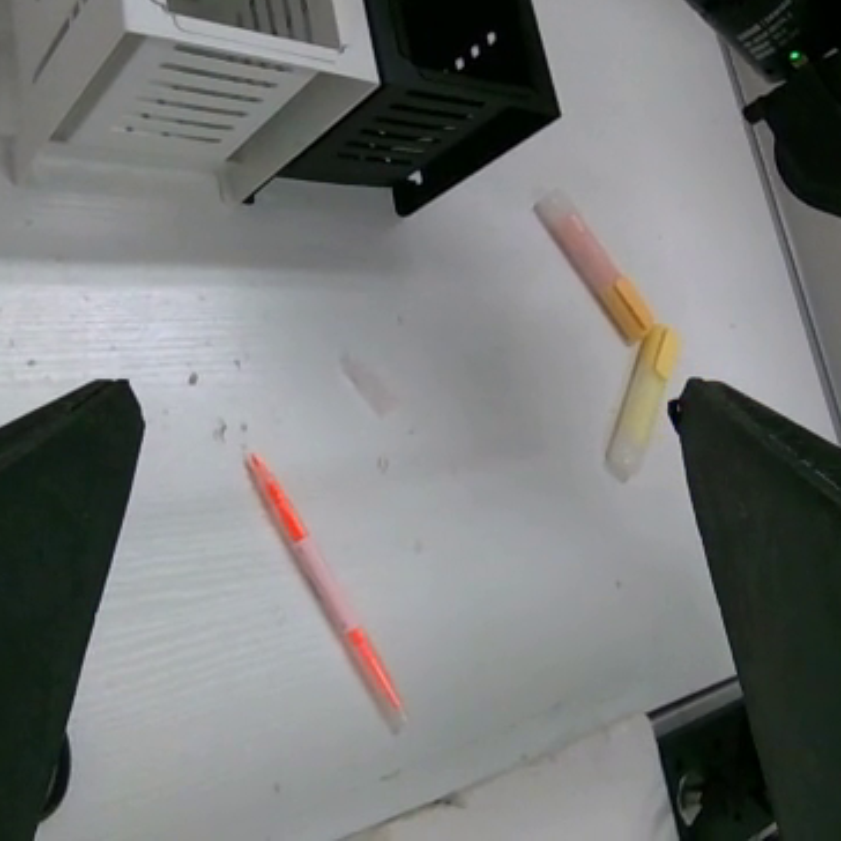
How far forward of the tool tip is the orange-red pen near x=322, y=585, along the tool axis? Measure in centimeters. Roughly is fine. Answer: Estimated 8 centimeters.
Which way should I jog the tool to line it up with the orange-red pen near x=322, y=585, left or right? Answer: Left, no doubt.
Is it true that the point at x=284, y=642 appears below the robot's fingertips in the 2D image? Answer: Yes.
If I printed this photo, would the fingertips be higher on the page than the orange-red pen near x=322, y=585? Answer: Yes.
